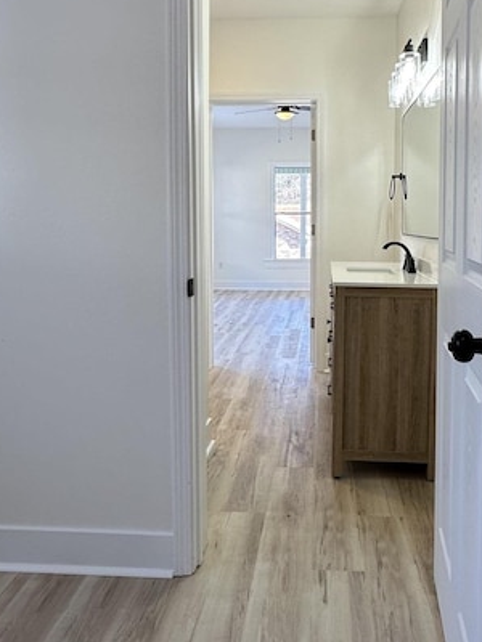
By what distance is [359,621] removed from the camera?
5.84ft

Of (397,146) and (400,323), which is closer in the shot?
(400,323)

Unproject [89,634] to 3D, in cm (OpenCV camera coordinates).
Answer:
(-40, 83, 180)

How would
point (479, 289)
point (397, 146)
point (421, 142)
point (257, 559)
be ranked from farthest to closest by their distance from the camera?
point (397, 146), point (421, 142), point (257, 559), point (479, 289)

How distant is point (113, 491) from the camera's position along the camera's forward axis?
6.79ft

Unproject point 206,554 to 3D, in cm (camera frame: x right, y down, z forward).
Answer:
(-10, 76, 215)

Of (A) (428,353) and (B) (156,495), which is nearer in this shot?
(B) (156,495)

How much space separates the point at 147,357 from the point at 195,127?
2.42ft

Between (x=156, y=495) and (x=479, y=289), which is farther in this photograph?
(x=156, y=495)

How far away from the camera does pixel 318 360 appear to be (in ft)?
14.6

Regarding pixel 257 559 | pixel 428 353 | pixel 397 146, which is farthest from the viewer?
pixel 397 146

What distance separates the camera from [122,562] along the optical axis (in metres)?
2.09

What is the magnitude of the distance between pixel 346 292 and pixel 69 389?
117 cm

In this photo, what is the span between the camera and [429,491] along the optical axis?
2.57m

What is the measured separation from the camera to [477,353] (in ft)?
3.56

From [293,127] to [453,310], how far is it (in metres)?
7.50

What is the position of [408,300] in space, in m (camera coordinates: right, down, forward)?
(0.72, -0.09, 2.52)

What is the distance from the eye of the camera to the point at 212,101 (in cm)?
422

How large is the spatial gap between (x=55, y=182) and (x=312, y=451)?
177 centimetres

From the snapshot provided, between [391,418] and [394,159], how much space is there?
7.64 feet

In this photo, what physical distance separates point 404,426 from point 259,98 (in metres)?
2.81

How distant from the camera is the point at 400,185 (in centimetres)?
408

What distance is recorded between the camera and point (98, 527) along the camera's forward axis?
82.2 inches
